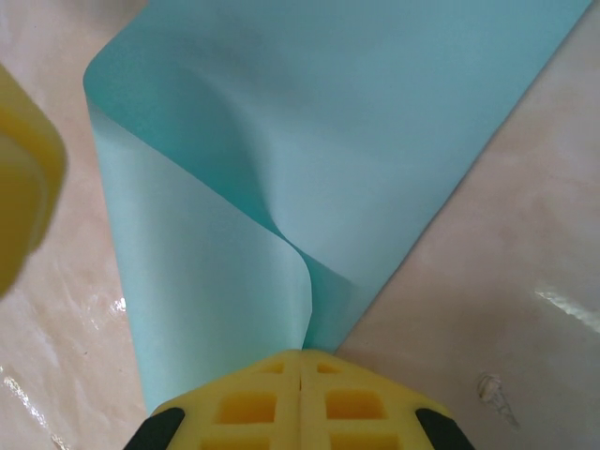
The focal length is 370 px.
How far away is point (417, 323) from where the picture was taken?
8.4 cm

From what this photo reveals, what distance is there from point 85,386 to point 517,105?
15.0 centimetres

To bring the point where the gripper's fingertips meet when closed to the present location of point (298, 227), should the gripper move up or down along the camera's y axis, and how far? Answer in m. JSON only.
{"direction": "up", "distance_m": 0.036}

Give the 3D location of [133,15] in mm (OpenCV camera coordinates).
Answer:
(-51, -65, 111)

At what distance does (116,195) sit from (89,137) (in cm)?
2.4

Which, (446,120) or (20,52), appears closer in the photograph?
(446,120)

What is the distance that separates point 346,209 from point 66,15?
11.6 centimetres

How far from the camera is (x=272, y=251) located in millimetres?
94

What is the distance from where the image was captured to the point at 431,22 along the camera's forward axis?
81 millimetres

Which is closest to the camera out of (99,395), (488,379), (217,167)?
(488,379)

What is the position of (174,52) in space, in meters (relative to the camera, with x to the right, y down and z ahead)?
(-0.035, -0.050, 0.103)

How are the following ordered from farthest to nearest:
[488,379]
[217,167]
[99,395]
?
[99,395]
[217,167]
[488,379]

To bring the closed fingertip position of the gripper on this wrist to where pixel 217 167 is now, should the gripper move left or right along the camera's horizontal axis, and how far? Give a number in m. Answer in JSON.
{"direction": "left", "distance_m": 0.023}

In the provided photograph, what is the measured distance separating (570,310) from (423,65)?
0.197ft

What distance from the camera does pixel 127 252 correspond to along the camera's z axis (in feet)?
0.371

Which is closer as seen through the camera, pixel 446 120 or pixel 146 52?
pixel 446 120

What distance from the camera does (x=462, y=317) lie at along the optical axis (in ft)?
0.264

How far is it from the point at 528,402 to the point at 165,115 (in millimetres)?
114

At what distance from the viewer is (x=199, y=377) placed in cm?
10.3

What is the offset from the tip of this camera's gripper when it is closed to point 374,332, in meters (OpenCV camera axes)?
(0.017, -0.011, -0.006)

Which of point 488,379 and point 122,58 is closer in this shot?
point 488,379

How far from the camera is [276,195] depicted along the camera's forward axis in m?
0.094

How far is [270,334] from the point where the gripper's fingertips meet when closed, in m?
0.012

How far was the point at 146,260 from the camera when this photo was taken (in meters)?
0.109

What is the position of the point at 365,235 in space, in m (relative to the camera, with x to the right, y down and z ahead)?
(0.015, 0.002, 0.088)

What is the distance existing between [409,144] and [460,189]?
15mm

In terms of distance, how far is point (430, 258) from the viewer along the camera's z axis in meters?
0.083
